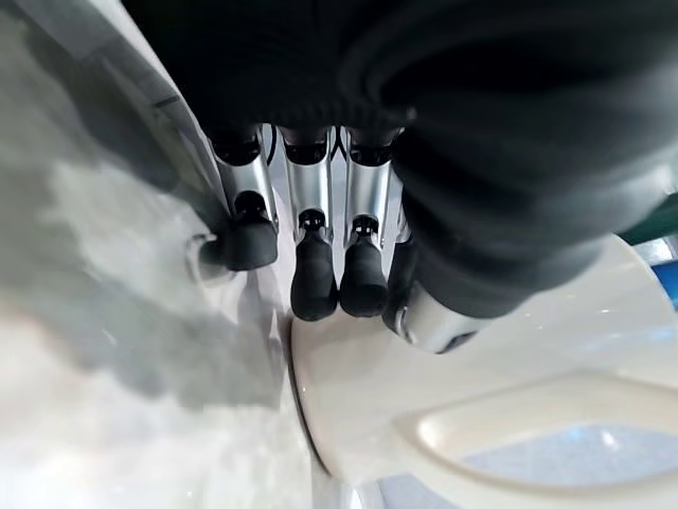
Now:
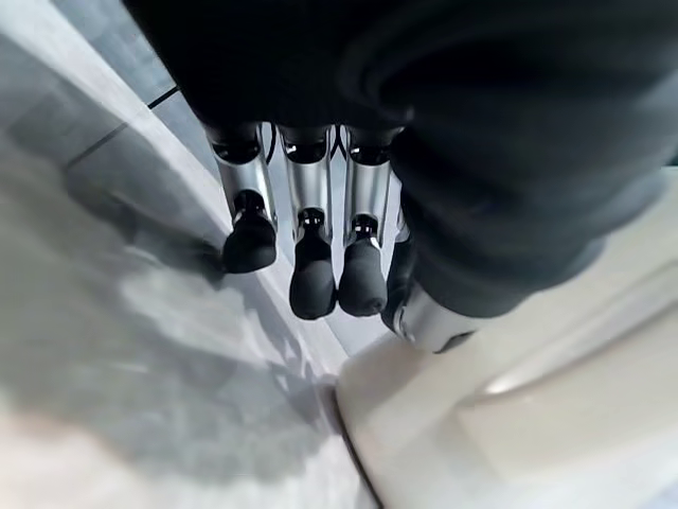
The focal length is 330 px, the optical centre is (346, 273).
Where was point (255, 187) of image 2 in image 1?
on the gripper
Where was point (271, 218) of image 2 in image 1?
on the gripper
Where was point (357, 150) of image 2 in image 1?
on the gripper
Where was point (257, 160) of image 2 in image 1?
on the gripper
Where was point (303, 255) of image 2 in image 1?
on the gripper
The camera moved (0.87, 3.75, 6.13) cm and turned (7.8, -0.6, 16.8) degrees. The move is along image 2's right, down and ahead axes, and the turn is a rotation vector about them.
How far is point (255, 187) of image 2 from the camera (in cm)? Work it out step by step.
Same point in image 1: it moves with the camera, so can't triangulate
Estimated depth ~ 12.9 cm
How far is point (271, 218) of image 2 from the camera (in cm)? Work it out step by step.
Same point in image 1: it moves with the camera, so can't triangulate
Estimated depth ~ 13.6 cm
